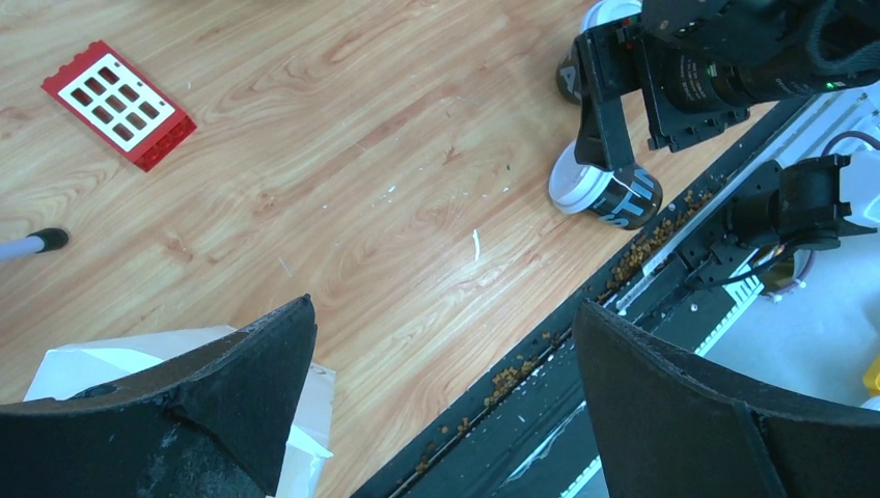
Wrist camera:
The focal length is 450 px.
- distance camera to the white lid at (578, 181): 44.2 cm
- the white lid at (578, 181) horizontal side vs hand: right
